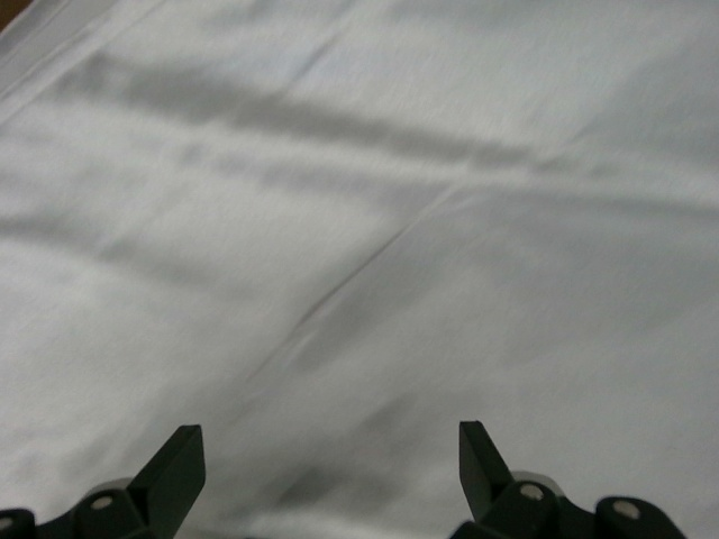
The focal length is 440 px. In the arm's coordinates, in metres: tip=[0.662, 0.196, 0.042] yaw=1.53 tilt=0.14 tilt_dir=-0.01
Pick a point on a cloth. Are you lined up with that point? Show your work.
Cloth: pixel (320, 230)
Spot straight below the gripper: (338, 372)
Error right in the image: about -0.006 m
Error up in the image: about 0.069 m
Image right, in the arm's axes = (cos(yaw), sin(yaw)) = (cos(1.53), sin(1.53)) = (0.041, 0.999)
Image up, in the arm's axes = (-sin(yaw), cos(yaw)) = (-0.999, 0.041)
Move = error right * image right + error up * image up = -0.006 * (0.041, 0.999) + 0.069 * (-0.999, 0.041) = (-0.069, -0.003) m
Goal = tip + move = (0.662, 0.196) + (-0.069, -0.003) = (0.593, 0.193) m
Distance to move = sqrt((-0.069)^2 + (-0.003)^2) = 0.069 m
Lined up (within 0.02 m)? 0.069 >= 0.02, so no
